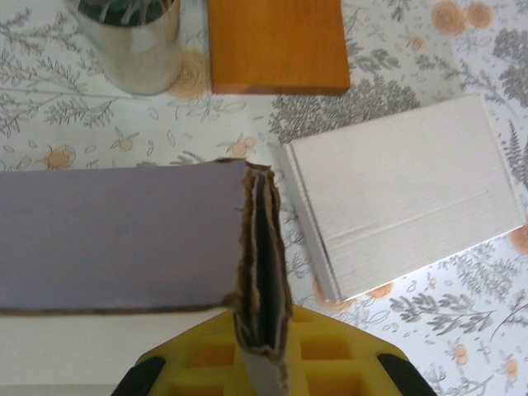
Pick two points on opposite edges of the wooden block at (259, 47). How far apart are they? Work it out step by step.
Actual span ≈ 11.8 cm
Opposite edges: (210, 47), (345, 47)
Span in the image = 345 - 210 = 135 px
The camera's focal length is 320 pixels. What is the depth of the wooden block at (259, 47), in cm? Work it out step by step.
Depth = focal length · actual span / span in the image = 320 · 11.8 / 135 = 28.0 cm
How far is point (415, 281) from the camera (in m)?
0.292
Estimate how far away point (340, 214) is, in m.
0.250
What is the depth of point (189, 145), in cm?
26.2
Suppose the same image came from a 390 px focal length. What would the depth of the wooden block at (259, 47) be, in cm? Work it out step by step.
Depth = focal length · actual span / span in the image = 390 · 11.8 / 135 = 34.1 cm
